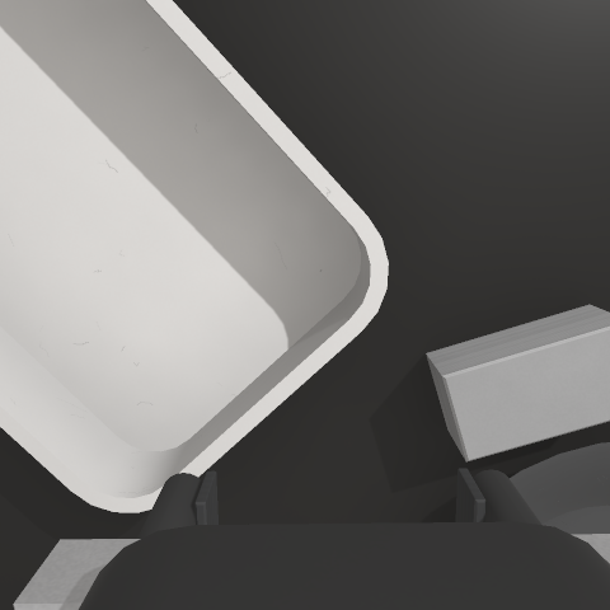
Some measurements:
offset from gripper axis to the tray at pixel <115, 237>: 8 centimeters to the left; 6 centimeters up
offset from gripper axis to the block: 7 centimeters to the right; 2 centimeters up
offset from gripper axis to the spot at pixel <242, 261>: 3 centimeters to the left; 5 centimeters up
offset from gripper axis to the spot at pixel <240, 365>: 3 centimeters to the left; 1 centimeter up
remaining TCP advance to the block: 5 centimeters
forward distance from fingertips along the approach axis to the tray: 7 centimeters
